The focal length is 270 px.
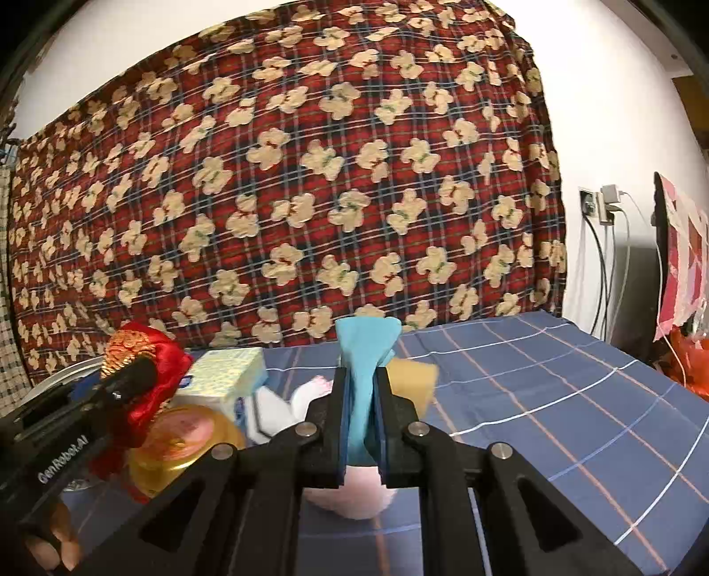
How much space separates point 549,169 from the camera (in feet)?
1.409

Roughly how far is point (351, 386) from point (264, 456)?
51 millimetres

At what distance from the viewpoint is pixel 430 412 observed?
27.5 centimetres

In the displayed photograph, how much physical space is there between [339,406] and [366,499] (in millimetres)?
122

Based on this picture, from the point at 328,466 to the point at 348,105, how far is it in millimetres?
520

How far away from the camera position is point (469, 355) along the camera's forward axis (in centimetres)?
39.9

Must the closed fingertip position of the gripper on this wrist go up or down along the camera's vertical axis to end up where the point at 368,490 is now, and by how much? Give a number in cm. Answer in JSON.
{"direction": "down", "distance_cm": 9.2}

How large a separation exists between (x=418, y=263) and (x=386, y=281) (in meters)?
0.069

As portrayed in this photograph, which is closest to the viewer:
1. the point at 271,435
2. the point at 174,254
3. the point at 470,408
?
the point at 271,435

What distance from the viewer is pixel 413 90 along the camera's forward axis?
0.404 m

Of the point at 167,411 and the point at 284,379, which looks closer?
the point at 167,411

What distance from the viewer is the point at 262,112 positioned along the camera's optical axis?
37.3 cm

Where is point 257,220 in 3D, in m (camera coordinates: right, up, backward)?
(-0.173, 0.146, -0.431)

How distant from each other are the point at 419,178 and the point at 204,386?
1.557 ft

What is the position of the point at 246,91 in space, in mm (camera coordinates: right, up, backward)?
(-215, 415, -373)

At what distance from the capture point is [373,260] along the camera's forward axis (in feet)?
1.607

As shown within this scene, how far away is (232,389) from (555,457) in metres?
0.335

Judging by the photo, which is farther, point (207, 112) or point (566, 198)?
point (566, 198)

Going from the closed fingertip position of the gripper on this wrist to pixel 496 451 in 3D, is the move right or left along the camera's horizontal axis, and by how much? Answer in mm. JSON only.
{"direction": "right", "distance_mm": 37}

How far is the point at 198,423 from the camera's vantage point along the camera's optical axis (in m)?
0.194

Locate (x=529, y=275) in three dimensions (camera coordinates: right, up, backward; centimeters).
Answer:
(38.6, 6.7, -52.3)

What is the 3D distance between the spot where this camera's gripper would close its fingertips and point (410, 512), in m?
0.125

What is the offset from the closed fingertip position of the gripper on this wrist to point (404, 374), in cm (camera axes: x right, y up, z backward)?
(5.0, -3.8, -15.6)

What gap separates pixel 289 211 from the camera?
43.6 centimetres

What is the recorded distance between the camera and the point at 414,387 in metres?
0.268

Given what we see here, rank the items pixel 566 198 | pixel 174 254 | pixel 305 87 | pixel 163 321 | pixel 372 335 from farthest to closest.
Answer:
pixel 566 198
pixel 163 321
pixel 174 254
pixel 305 87
pixel 372 335

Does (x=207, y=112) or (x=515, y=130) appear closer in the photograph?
(x=207, y=112)
